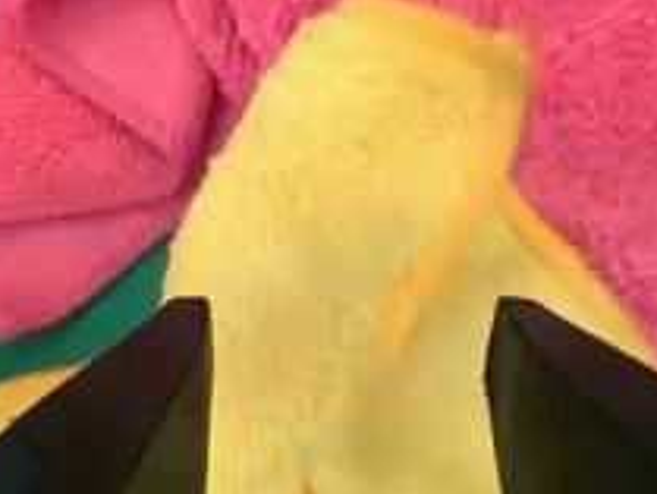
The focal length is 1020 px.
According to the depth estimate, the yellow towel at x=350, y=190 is 5.4 in from the camera.
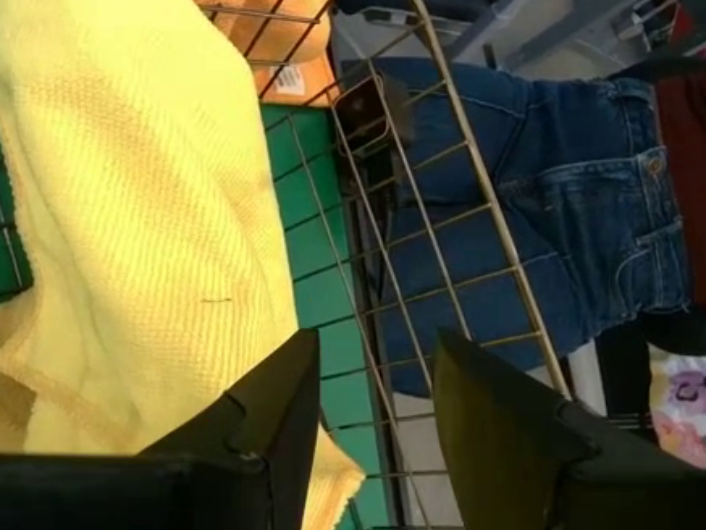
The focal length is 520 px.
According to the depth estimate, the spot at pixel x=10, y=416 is 6.5 in from the camera.
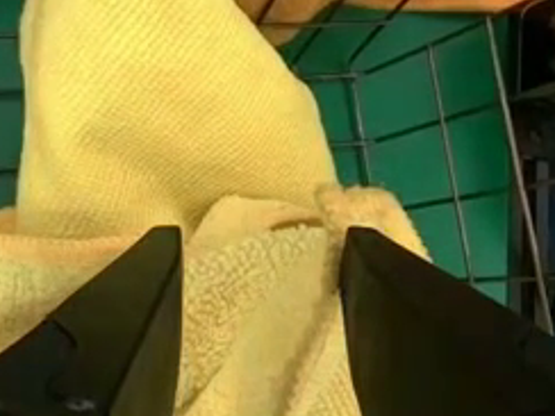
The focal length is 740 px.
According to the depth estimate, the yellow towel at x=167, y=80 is 6.4 in from the camera.
